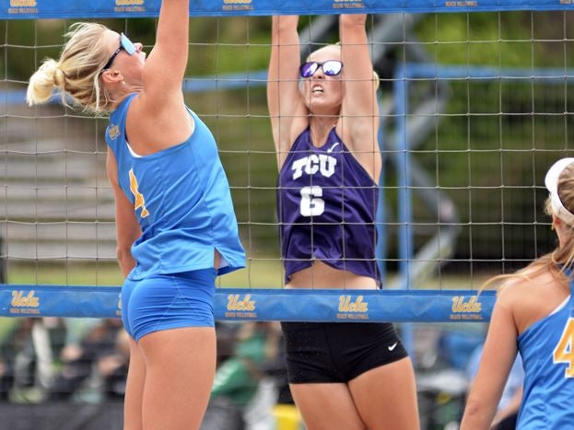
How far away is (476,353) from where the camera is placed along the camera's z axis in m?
21.5

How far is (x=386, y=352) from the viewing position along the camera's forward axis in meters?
10.5

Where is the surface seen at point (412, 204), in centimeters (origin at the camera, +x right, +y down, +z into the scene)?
(136, -11, 2905)

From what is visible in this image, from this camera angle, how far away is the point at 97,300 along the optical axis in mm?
11532

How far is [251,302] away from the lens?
37.2ft

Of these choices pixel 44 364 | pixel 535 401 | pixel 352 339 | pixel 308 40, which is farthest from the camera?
pixel 44 364

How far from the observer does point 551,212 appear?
853cm

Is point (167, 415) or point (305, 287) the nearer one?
point (167, 415)

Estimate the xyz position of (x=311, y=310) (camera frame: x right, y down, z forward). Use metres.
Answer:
(0.10, 0.39, 10.92)

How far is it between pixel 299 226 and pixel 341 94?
0.58 meters

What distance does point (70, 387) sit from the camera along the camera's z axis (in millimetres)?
19716

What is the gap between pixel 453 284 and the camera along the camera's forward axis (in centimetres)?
3148

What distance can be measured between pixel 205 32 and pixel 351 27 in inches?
1308

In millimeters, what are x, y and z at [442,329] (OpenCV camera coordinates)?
(1322, 970, 22760)

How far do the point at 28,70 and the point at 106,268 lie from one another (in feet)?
39.5

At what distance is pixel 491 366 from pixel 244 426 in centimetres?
753

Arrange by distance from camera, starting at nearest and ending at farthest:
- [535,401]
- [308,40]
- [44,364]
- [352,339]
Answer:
[535,401] → [352,339] → [308,40] → [44,364]

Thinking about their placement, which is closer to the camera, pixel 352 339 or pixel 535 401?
pixel 535 401

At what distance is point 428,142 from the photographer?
35177mm

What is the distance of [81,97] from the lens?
9516 millimetres

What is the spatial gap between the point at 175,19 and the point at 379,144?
2853 millimetres

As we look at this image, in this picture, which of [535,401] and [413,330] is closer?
[535,401]

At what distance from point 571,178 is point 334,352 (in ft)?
7.86
